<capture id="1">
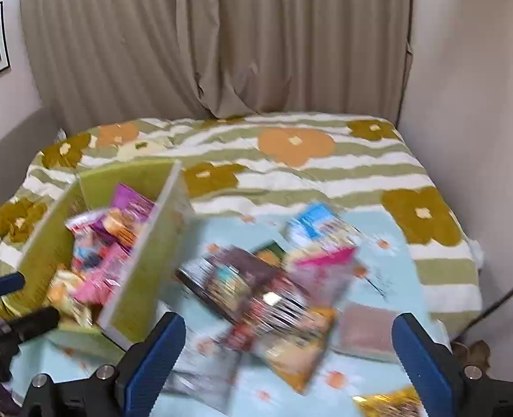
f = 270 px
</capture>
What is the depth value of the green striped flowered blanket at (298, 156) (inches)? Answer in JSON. {"estimate_in": 37.3}
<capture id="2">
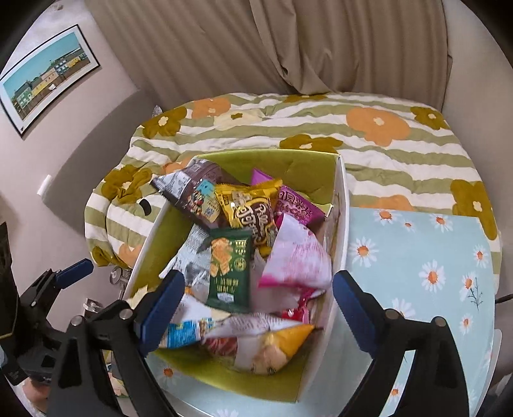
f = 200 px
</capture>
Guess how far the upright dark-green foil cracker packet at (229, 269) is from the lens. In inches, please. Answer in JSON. {"estimate_in": 8.5}
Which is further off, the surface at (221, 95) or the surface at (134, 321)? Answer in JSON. {"estimate": "surface at (221, 95)"}
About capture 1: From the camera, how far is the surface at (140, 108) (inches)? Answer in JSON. {"estimate_in": 54.8}
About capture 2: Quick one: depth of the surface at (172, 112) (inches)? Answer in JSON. {"estimate_in": 39.1}
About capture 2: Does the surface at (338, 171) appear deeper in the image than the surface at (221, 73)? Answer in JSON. {"estimate": false}
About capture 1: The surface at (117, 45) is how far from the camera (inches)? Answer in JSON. {"estimate_in": 43.4}
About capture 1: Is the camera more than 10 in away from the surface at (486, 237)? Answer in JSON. {"estimate": true}
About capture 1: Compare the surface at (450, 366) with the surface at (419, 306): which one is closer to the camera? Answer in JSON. {"estimate": "surface at (450, 366)"}
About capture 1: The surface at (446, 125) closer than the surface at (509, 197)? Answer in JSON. {"estimate": false}
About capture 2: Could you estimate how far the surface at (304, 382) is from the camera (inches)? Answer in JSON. {"estimate_in": 4.9}
